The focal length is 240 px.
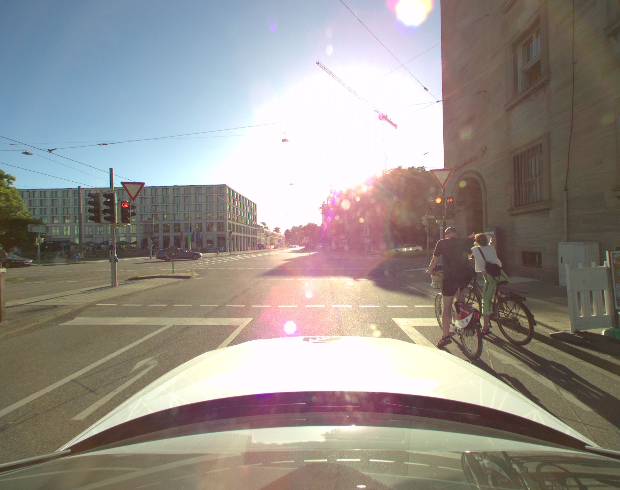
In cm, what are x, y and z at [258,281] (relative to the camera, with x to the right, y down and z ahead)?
(-223, 157, 1057)

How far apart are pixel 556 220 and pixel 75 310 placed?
13.8 meters

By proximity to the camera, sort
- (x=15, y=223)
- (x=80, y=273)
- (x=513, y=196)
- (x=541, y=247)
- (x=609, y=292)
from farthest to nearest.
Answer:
1. (x=15, y=223)
2. (x=80, y=273)
3. (x=513, y=196)
4. (x=541, y=247)
5. (x=609, y=292)

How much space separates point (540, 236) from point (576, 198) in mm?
1564

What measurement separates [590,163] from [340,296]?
781 centimetres

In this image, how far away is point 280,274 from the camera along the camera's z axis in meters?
13.0

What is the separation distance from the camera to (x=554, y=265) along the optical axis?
7.46 metres

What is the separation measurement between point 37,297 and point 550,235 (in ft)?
53.6

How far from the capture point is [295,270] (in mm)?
14998

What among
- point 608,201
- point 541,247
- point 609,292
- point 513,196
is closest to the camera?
point 609,292

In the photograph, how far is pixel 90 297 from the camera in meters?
7.45

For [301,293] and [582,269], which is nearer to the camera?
[582,269]

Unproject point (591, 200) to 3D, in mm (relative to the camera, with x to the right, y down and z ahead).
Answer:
(7730, -1194, 6320)

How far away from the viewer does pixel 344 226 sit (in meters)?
47.4

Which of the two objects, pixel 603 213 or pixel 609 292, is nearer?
pixel 609 292

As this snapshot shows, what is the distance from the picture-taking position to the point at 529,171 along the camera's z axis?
333 inches

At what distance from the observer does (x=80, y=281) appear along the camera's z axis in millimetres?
12269

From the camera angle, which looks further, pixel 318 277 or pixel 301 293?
pixel 318 277

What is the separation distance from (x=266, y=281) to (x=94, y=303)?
551cm

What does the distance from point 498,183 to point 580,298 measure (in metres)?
8.08

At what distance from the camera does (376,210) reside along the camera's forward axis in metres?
42.5

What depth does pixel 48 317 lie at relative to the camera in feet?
17.9

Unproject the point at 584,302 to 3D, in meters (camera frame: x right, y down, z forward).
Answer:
(4.15, 0.86, 3.49)
